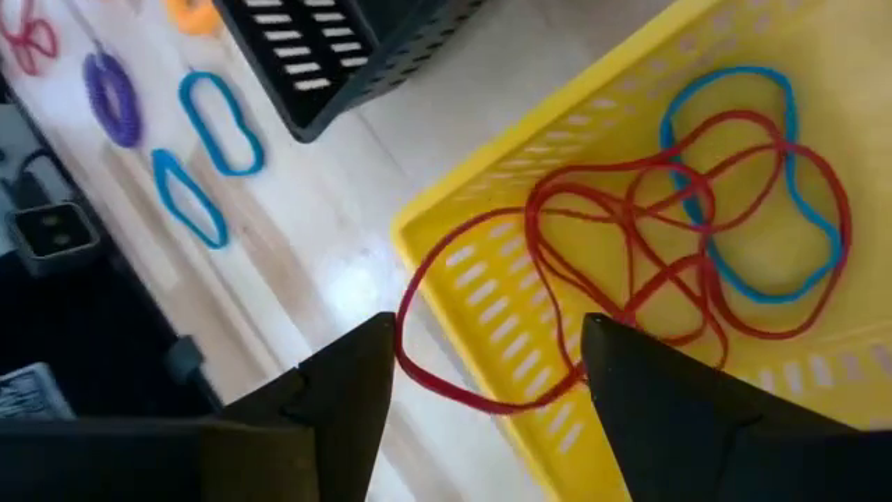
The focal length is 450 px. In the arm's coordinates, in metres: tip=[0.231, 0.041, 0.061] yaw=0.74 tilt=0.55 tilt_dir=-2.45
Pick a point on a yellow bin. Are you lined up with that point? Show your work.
Yellow bin: pixel (487, 292)
Where the gripper would land: (577, 249)
Offset right in the picture ~ -0.019 m
Offset up in the picture ~ -0.009 m
Picture right, in the arm's axes = (cos(yaw), sin(yaw)) = (cos(0.74), sin(0.74)) = (0.738, 0.674)
Picture up, in the arm's axes = (-sin(yaw), cos(yaw)) = (-0.674, 0.738)
Move = offset right * picture right + offset up * picture up = -0.019 * (0.738, 0.674) + (-0.009) * (-0.674, 0.738) = (-0.008, -0.019) m
Goal = tip + move = (0.231, 0.041) + (-0.008, -0.019) = (0.223, 0.022) m
Distance to move = sqrt((-0.008)**2 + (-0.019)**2) = 0.021 m
Lined up (within 0.02 m)? 0.021 >= 0.02, so no
